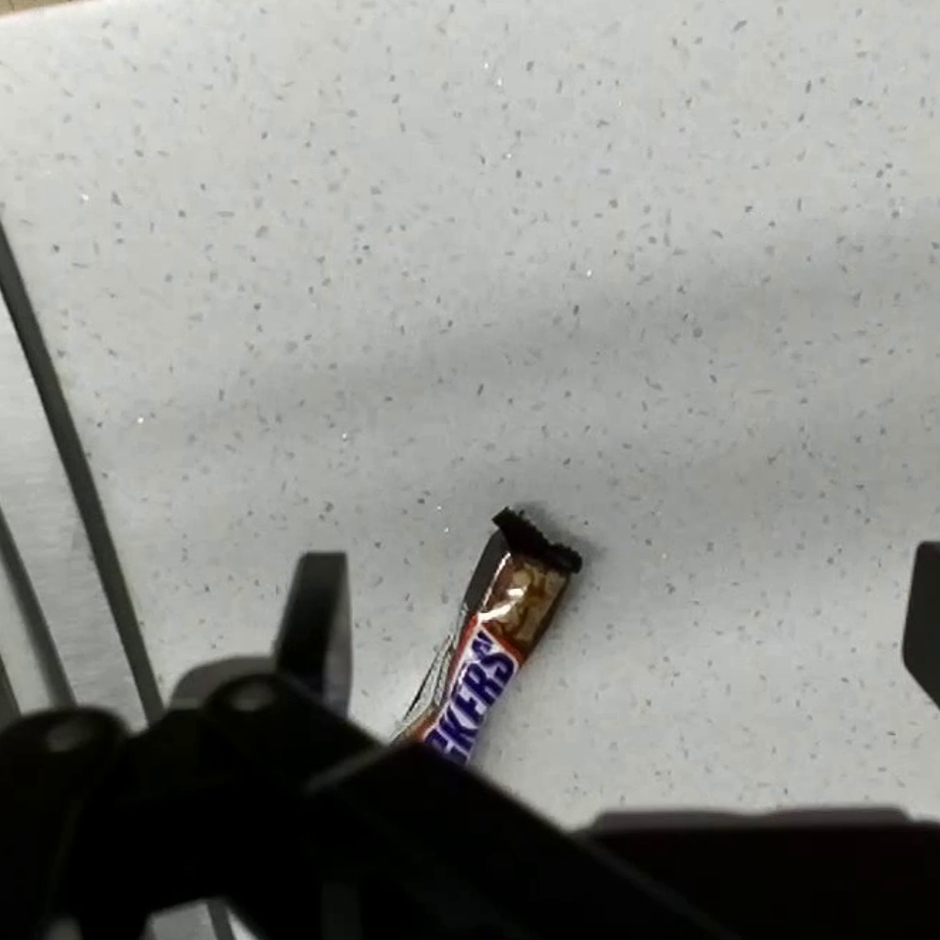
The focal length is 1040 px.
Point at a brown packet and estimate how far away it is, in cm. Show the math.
Location: (528, 568)
Edges: (456, 627), (527, 659)
Span in pixels = √((527 - 456)² + (659 - 627)²) = 78 px
Physical span ≈ 2.6 cm
Depth = focal length × physical span / span in pixels = 1040 × 2.6 / 78 = 34.7 cm
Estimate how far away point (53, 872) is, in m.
0.086
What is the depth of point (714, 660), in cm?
38.0
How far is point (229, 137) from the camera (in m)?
0.311
